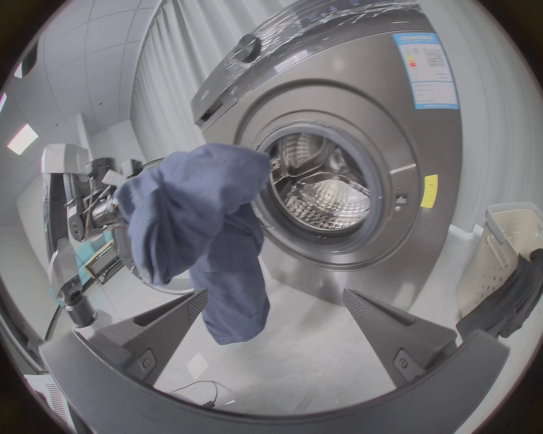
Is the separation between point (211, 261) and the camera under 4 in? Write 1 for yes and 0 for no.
0
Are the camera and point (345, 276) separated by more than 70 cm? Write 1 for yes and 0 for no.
0
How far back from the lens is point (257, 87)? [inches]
approx. 8.8 in
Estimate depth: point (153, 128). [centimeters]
approx. 171.0 cm
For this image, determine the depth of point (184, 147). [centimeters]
approx. 140.9 cm
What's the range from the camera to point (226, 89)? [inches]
approx. 9.9 in
